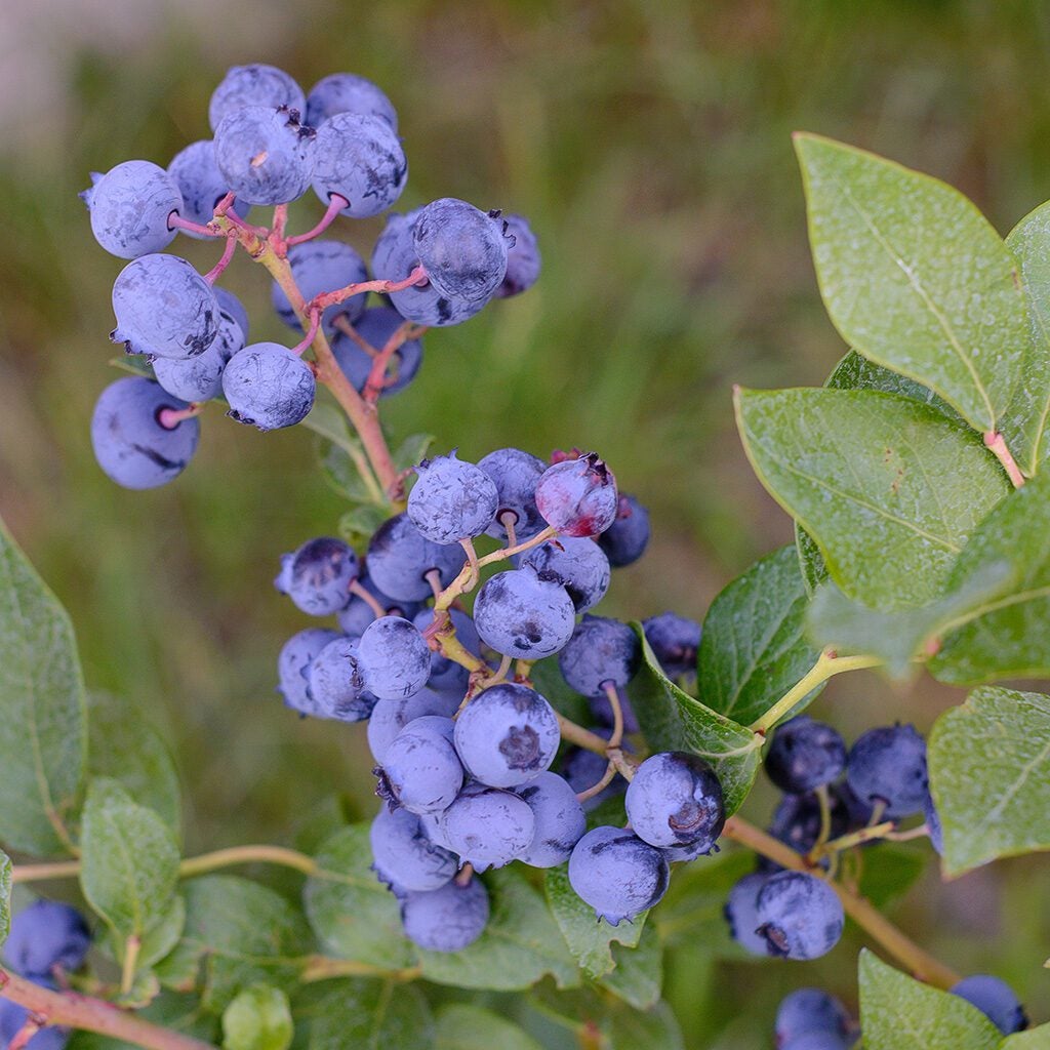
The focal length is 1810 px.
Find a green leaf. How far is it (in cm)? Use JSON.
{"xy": [915, 277], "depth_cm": 21.3}
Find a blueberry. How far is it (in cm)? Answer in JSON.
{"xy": [140, 434], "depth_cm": 25.8}
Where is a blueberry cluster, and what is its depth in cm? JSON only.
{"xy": [216, 322], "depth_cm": 23.1}
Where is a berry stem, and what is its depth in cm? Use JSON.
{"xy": [848, 905], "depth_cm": 27.4}
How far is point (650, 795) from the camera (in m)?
0.228
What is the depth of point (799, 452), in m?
0.214
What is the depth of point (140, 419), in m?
0.258
